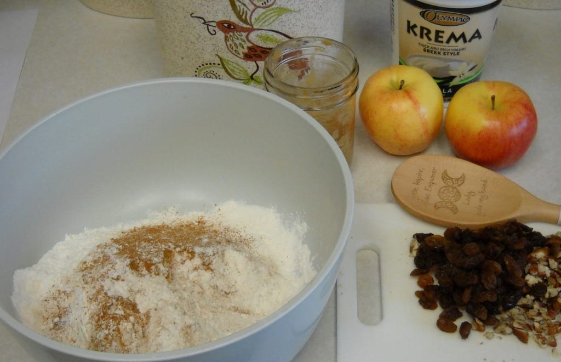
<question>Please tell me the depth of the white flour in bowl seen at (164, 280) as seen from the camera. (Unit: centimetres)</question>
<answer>63 cm</answer>
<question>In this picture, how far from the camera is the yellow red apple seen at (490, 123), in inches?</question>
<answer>28 in</answer>
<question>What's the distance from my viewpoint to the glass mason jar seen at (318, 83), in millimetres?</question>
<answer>756 mm</answer>
